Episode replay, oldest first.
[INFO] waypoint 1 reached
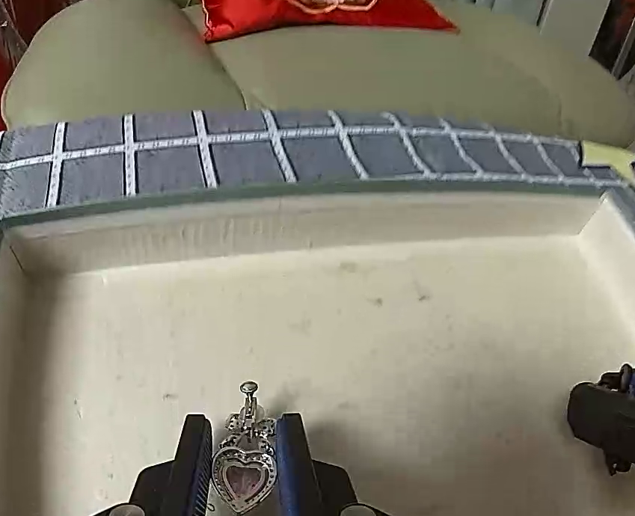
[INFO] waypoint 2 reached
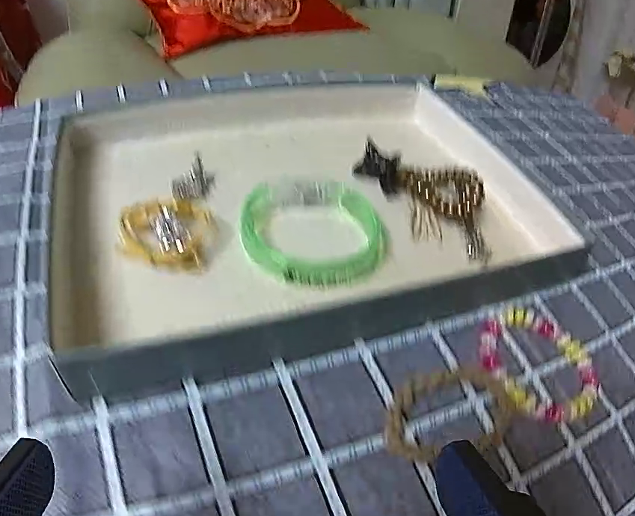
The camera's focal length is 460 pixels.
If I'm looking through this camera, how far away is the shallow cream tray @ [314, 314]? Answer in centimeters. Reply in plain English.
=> It's about 17.8 centimetres away.
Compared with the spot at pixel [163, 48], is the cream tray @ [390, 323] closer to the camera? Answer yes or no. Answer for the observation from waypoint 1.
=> Yes
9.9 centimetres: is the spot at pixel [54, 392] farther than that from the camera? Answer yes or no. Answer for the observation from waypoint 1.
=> Yes
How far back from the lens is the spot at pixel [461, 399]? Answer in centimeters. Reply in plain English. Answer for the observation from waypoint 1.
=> Estimated at 15.6 centimetres.
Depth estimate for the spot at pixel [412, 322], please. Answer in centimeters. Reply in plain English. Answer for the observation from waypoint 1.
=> I'd estimate 17.5 centimetres.
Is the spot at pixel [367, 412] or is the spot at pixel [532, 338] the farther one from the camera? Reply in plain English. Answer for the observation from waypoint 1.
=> The spot at pixel [532, 338] is further.
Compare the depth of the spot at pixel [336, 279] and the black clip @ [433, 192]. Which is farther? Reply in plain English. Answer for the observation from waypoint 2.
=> The black clip @ [433, 192], I'd say.
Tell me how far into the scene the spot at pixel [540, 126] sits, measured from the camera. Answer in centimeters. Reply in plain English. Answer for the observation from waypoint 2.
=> Depth: 45.3 centimetres.
